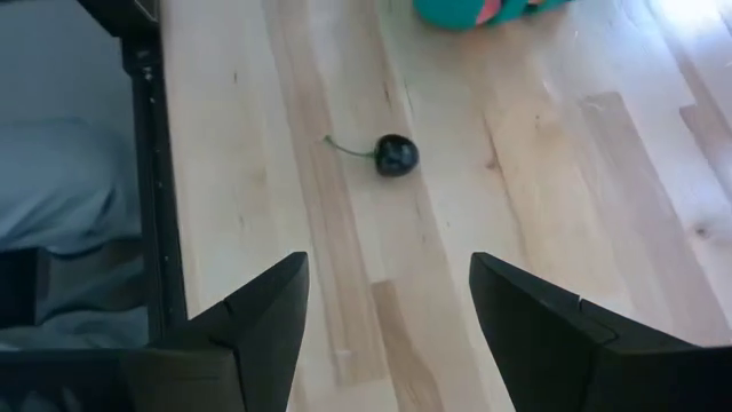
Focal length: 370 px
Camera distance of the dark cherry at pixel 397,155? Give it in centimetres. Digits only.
20.0
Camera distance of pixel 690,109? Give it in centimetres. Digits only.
22.5
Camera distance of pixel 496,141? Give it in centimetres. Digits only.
22.1
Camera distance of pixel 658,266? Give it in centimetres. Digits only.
20.1
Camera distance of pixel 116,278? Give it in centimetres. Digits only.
84.3
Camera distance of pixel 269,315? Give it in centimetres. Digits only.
6.8
